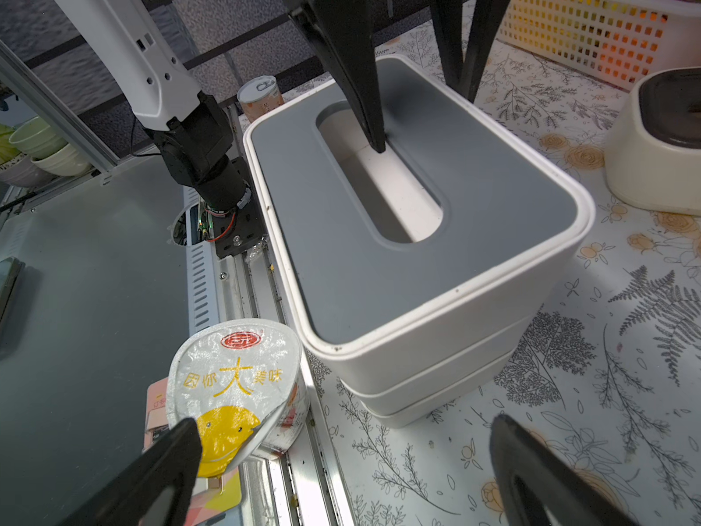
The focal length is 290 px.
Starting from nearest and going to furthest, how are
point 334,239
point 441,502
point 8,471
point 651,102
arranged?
point 334,239, point 441,502, point 651,102, point 8,471

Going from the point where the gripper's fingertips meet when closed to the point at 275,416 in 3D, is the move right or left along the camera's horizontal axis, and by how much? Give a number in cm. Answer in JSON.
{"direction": "left", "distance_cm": 4.5}

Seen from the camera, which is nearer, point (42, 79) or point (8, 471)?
point (8, 471)

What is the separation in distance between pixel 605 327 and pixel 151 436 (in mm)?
415

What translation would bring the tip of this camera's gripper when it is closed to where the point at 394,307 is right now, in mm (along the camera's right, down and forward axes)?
(18, -36, 15)

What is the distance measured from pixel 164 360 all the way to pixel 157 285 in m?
0.119

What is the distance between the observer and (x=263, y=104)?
1.686ft

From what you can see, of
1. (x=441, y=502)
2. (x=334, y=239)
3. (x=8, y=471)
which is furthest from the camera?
(x=8, y=471)

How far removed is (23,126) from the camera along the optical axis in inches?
24.10

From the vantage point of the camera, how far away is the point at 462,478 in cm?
22.1

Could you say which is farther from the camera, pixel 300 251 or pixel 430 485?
pixel 430 485

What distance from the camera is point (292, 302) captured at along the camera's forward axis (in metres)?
0.120

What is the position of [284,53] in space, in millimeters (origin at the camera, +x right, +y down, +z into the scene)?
(-143, -421, 634)

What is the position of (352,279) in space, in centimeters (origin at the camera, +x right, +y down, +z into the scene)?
(0.1, 0.7, 12.0)

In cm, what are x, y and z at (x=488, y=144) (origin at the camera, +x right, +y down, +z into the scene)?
(6.3, -5.1, 13.8)

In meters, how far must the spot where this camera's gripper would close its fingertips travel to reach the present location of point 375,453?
0.177

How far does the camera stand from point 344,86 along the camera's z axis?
0.483 ft

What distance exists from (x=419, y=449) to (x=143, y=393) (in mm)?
299

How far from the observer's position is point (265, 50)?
62.0cm

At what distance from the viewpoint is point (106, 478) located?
281 millimetres

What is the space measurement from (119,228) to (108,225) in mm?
31

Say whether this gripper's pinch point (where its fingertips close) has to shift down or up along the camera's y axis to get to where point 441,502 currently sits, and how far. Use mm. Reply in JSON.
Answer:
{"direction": "down", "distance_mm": 113}

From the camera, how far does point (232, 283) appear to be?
14.73 inches

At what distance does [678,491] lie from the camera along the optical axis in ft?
0.637

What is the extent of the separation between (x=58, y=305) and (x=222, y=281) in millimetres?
287

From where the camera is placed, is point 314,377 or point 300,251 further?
point 314,377

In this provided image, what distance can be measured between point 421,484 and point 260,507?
133 mm
